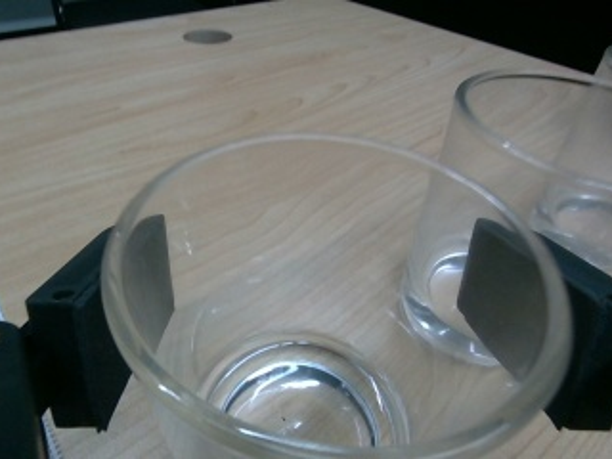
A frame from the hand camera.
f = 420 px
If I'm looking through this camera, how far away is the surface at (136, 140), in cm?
24.5 cm
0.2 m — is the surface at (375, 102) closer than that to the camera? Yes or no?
no
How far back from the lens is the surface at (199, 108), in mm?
282 mm
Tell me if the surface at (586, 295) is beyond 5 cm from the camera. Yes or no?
yes
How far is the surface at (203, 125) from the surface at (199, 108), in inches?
1.0 in
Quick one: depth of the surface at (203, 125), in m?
0.264 m
